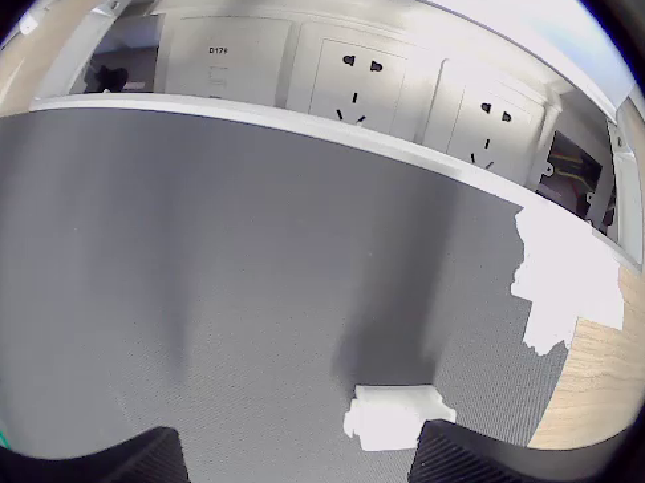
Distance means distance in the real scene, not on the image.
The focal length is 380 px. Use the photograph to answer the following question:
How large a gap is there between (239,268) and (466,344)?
0.07 m

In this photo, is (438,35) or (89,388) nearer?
(89,388)

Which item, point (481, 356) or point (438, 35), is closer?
point (481, 356)

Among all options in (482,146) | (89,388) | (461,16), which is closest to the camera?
(89,388)

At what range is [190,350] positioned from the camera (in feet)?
0.33

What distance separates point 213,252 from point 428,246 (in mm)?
60

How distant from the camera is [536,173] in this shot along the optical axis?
0.716ft

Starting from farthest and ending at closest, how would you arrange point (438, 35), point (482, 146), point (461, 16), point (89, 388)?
1. point (482, 146)
2. point (438, 35)
3. point (461, 16)
4. point (89, 388)

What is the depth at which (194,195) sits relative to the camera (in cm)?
10.4

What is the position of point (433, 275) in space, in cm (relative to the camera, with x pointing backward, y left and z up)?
(-10.2, -3.1, -0.9)

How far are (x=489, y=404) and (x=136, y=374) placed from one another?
0.12 m

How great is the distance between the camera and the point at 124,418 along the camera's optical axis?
0.326 feet

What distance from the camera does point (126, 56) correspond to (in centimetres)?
25.5

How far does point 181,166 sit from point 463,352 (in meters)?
0.10

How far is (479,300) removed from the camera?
10.1cm

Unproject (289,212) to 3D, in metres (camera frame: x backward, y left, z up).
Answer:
(-0.104, 0.009, 0.008)

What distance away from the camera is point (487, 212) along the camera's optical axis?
0.10 m

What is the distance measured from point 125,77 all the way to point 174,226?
273 millimetres

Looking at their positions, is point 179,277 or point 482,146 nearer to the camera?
point 179,277

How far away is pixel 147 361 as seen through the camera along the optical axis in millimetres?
101

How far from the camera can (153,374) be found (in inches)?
3.97

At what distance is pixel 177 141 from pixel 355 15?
149 millimetres

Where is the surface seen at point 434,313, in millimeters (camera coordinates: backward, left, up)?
(-101, -32, -20)
